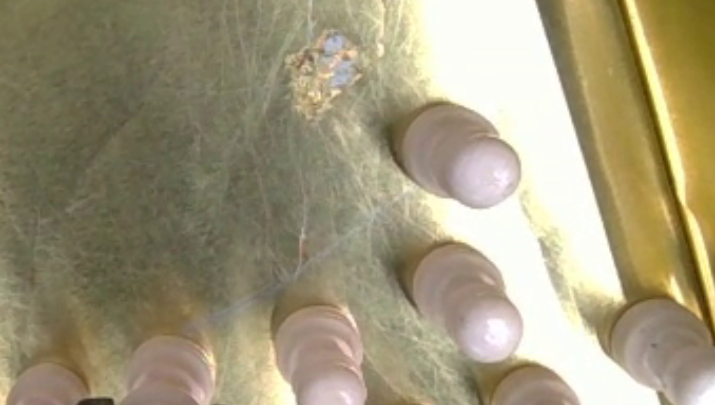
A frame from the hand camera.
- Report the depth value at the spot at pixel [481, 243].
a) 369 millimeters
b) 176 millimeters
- b) 176 millimeters
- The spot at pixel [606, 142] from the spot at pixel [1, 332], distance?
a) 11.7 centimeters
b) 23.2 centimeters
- a) 11.7 centimeters
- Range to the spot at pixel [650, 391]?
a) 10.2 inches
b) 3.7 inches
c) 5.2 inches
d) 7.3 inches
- d) 7.3 inches
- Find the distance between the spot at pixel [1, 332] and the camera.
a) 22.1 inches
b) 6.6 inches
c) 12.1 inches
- b) 6.6 inches
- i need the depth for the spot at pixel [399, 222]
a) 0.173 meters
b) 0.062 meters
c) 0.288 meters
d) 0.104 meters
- a) 0.173 meters
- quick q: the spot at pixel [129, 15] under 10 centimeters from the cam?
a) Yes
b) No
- b) No
